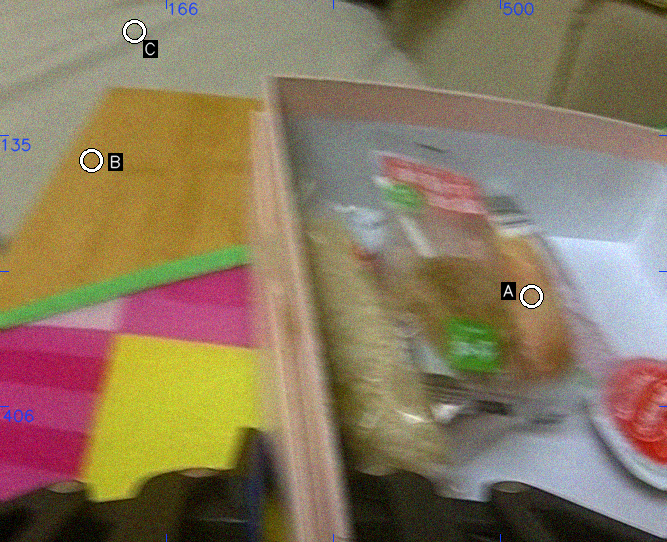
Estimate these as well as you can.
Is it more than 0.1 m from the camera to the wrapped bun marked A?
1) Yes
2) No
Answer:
1)
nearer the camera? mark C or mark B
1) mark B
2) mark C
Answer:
1)
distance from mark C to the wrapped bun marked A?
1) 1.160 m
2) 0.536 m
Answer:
2)
